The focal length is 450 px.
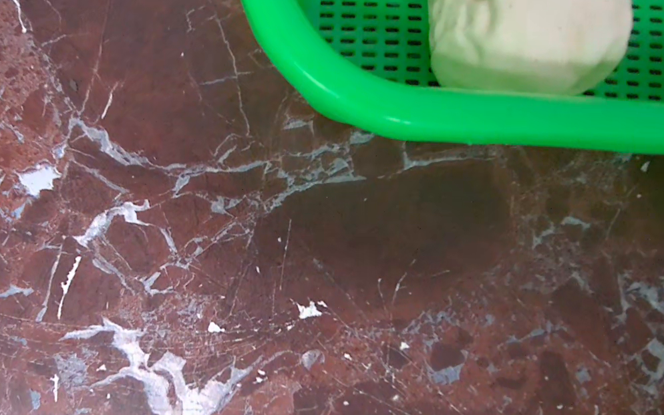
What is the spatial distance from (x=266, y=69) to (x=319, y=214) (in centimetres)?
8.0

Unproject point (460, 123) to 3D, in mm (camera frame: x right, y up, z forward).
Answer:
(39, 25, 164)

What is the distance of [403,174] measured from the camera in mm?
262

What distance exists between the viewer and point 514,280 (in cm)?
26.8

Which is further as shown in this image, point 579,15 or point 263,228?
point 263,228

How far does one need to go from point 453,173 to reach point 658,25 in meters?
0.133

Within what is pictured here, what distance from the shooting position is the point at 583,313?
0.904 feet

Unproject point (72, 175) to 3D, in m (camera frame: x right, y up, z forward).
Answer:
(-0.136, 0.017, 0.214)

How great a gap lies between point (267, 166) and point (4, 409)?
0.591 ft

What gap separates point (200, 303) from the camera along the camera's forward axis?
22.3 centimetres

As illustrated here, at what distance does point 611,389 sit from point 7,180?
1.091ft

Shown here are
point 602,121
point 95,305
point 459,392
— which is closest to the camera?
point 602,121

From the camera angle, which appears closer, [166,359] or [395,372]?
[166,359]

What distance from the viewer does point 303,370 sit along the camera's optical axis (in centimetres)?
23.2

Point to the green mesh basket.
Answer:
[280, 47]

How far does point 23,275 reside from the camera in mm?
200

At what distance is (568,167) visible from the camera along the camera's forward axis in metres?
0.286

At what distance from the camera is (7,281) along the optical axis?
19.8 cm
